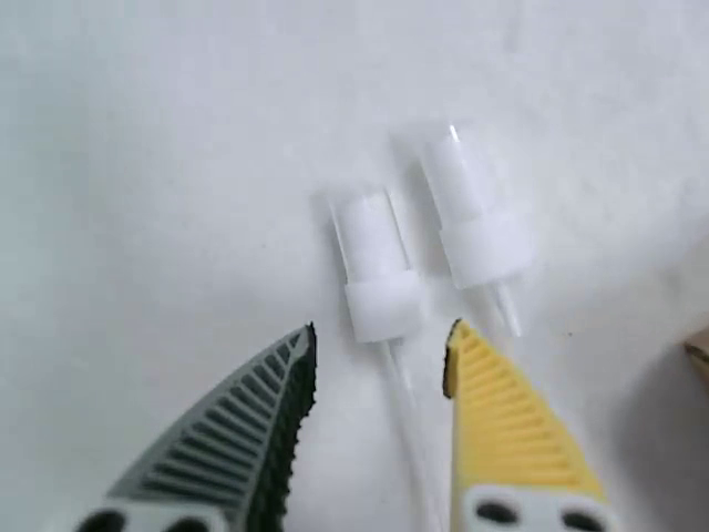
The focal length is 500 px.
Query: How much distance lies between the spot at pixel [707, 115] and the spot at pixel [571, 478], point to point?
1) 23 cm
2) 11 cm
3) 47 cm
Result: 2
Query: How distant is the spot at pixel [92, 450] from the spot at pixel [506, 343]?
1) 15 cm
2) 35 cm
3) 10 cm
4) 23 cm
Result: 1
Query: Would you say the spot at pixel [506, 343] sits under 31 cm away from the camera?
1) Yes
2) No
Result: 1
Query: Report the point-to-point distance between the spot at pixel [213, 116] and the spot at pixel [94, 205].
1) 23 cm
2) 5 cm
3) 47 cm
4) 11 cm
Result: 2
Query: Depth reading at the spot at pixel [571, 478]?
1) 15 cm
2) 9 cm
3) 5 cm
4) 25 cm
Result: 2
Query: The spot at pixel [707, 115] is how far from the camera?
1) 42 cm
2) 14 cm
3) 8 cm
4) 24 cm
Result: 2
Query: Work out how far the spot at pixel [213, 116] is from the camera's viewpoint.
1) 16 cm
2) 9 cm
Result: 1
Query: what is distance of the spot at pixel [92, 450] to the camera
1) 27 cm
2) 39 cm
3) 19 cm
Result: 3
